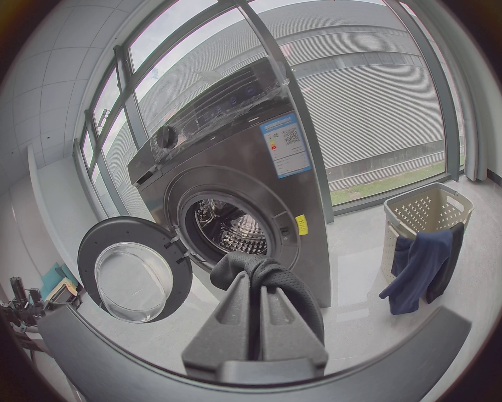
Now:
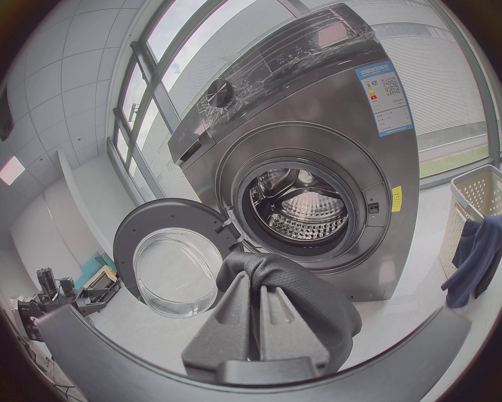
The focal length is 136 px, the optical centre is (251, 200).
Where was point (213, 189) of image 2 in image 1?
[163, 209]
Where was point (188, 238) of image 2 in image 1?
[141, 252]
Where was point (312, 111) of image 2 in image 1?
[228, 159]
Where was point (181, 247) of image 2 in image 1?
[135, 260]
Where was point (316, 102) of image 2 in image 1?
[231, 151]
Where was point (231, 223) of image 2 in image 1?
[179, 239]
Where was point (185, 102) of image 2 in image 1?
[153, 115]
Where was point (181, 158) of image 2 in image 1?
[137, 181]
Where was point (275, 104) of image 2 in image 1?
[203, 151]
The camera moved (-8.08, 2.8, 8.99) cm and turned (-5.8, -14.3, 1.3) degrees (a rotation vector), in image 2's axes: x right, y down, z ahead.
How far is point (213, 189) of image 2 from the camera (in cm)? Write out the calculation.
Same point in image 1: (163, 209)
Lens distortion: too large to triangulate
Depth by eye ≈ 41.4 cm
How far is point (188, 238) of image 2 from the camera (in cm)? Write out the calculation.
Same point in image 1: (141, 252)
Lens distortion: too large to triangulate
Depth by eye ≈ 37.4 cm
